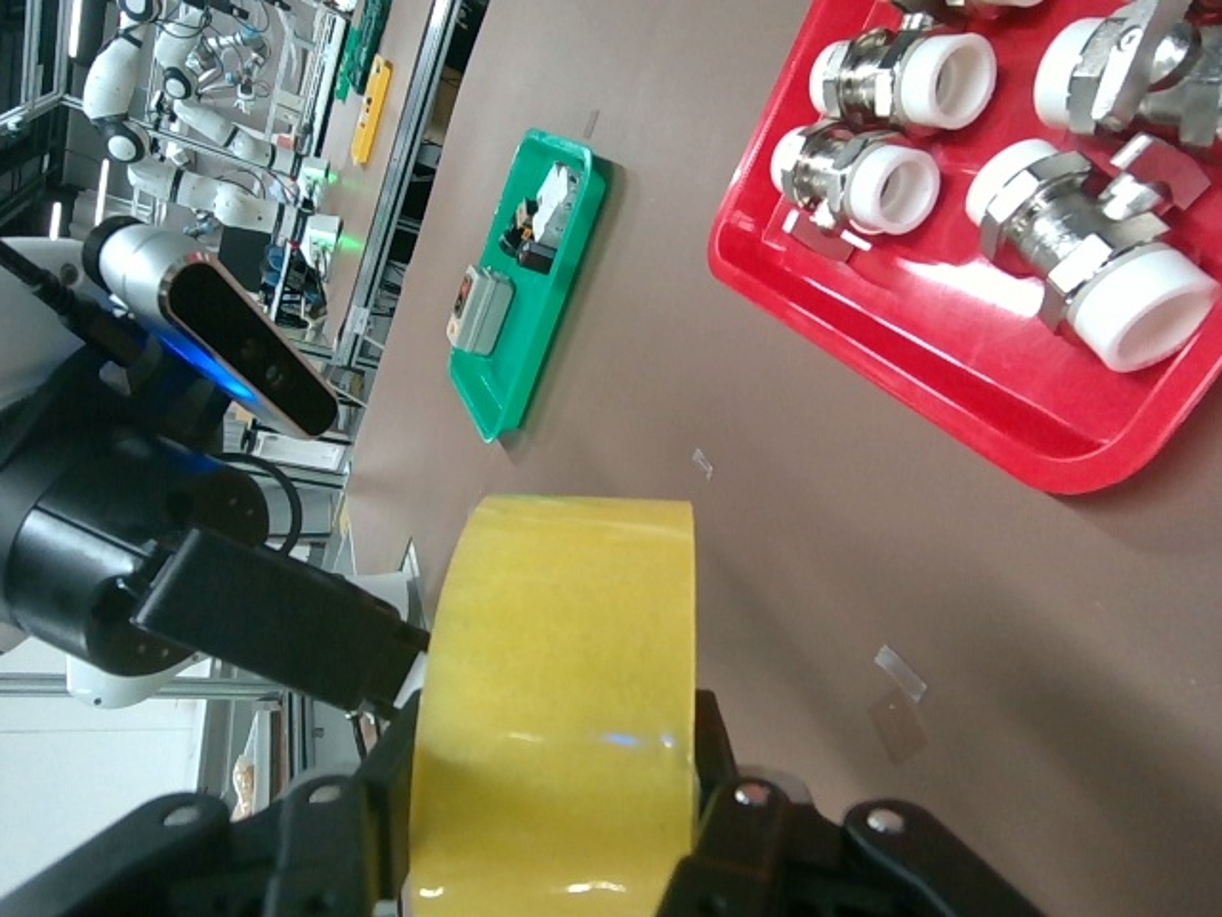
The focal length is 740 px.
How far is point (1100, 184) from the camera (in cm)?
28.0
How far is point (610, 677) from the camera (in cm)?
13.9
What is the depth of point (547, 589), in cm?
15.0
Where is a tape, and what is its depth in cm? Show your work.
Location: (554, 652)
Edges: (419, 706), (694, 706)
Size in pixels = 694 − 419 = 275 px
Real size ≈ 5.1 cm
Distance = focal length × real size ÷ size in pixels = 740 × 5.1 ÷ 275 = 13.7 cm
